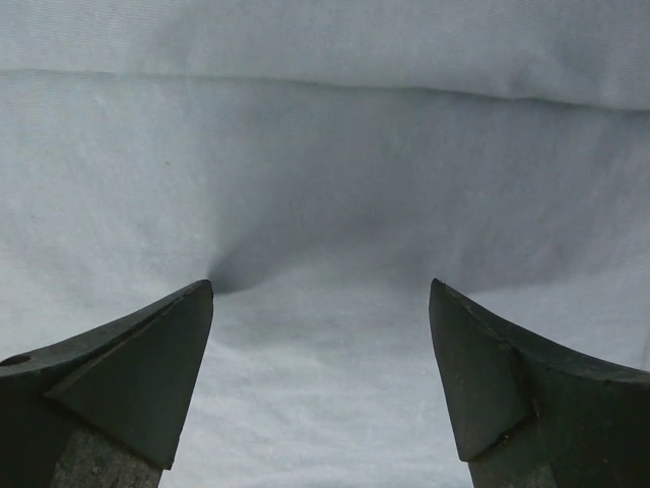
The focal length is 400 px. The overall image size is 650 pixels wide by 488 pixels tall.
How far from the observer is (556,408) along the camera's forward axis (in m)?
0.063

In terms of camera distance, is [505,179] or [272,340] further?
[272,340]

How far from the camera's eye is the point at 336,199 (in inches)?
5.46

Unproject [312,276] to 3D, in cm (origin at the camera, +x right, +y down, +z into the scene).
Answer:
(-0.8, 1.3, 15.4)

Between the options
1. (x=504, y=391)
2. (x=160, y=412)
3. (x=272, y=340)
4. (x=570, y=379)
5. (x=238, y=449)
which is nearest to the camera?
(x=570, y=379)

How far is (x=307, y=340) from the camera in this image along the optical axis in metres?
0.170

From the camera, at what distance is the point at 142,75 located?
12.1cm

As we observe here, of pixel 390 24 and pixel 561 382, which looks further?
pixel 390 24

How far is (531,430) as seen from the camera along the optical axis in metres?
0.071

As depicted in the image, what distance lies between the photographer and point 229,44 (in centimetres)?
11.6

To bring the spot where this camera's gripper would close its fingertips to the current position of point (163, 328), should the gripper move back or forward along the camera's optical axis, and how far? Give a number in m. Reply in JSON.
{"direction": "back", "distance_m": 0.042}

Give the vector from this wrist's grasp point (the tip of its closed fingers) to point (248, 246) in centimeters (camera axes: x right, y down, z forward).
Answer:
(-2.6, -1.7, -0.1)

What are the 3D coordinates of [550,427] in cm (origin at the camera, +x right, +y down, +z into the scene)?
(3.6, 3.0, 6.5)

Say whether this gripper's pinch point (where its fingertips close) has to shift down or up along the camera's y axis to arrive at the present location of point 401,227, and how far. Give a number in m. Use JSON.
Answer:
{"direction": "up", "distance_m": 0.024}

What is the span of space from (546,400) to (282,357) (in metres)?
0.125

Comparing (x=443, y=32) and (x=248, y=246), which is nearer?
(x=443, y=32)

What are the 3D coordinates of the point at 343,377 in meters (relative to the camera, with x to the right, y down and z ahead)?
(0.005, 0.061, 0.180)

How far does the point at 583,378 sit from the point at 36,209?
0.172 metres

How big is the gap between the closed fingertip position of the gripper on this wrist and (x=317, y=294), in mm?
9

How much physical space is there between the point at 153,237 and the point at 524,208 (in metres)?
0.134

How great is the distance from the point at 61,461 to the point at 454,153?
0.126 meters

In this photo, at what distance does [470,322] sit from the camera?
10.4 cm

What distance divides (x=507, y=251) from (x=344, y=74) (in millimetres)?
85

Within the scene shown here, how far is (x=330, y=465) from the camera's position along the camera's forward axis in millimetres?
211

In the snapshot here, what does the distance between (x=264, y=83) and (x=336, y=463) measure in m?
0.190

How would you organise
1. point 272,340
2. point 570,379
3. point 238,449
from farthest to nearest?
point 238,449
point 272,340
point 570,379

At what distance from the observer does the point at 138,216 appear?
0.144m
